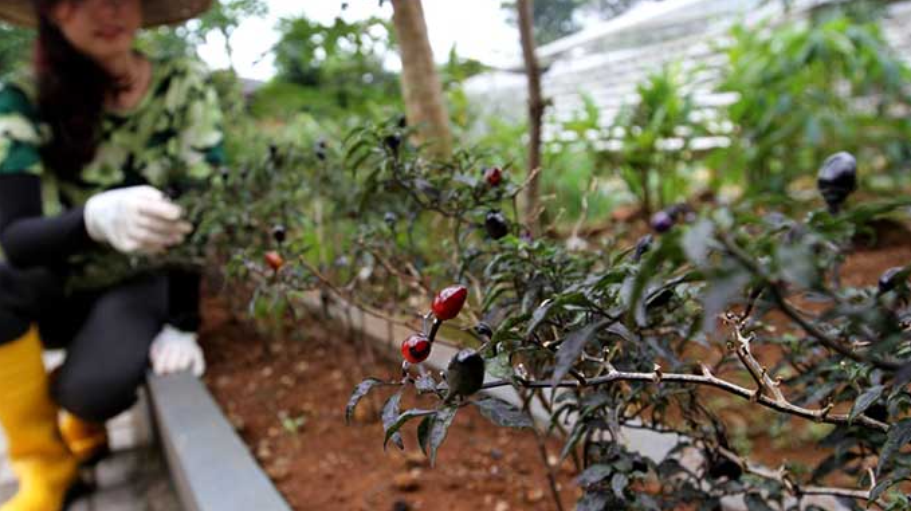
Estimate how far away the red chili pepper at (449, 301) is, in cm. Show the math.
Edges: (432, 303), (465, 303)
Physical size ≈ 2.7 cm
Size in pixels = 465 - 432 = 33 px
Focal length ≈ 630 px
Distance = focal length × physical size / size in pixels = 630 × 2.7 / 33 = 51.5 cm
